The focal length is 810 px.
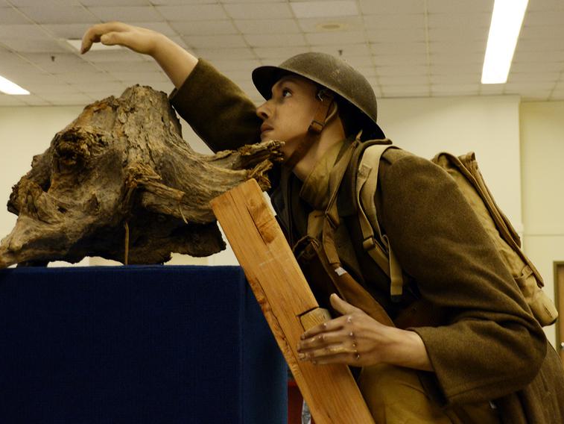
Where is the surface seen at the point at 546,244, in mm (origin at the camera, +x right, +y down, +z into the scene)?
(4006, 491, 12262)

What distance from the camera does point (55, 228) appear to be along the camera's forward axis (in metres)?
1.78

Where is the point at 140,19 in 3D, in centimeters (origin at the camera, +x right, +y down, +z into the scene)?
(-154, -210, 877)

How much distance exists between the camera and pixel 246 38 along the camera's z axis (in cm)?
954

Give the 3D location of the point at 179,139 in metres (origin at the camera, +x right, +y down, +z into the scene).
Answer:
(-0.25, -0.17, 1.94)

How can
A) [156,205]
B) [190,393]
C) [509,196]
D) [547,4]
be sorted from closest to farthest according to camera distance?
[190,393] → [156,205] → [547,4] → [509,196]

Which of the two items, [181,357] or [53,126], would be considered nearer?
[181,357]

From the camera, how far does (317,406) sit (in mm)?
1579

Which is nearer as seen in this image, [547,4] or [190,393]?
[190,393]

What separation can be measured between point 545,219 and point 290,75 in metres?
10.9

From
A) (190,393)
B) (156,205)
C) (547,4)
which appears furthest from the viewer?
(547,4)

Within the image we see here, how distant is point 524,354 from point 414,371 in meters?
0.22

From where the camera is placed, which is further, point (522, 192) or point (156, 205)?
point (522, 192)

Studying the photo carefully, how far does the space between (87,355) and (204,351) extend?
0.24m

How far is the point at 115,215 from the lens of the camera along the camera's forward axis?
72.3 inches

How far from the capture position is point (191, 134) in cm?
1282

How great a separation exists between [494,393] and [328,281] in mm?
413

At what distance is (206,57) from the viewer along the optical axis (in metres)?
10.2

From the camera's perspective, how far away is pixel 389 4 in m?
8.38

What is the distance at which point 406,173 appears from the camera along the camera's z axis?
1.71 meters

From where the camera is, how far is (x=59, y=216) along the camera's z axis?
1801 millimetres

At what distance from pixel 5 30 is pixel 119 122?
26.4 feet

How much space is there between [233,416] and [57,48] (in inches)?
357
